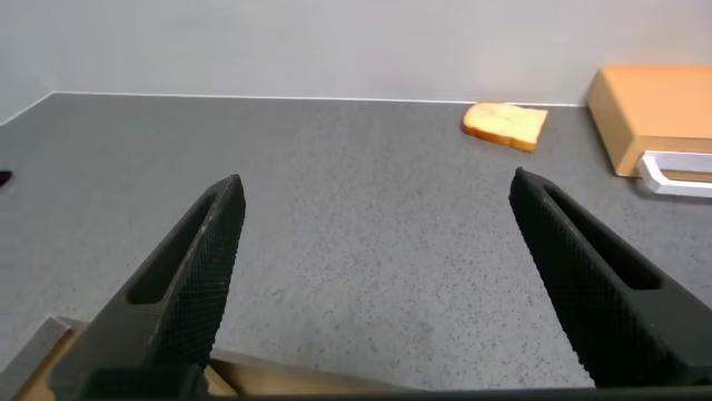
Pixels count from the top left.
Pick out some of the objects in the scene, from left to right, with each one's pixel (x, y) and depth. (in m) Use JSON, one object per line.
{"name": "bread slice", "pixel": [520, 128], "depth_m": 0.619}
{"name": "dark object", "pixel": [638, 333], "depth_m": 0.068}

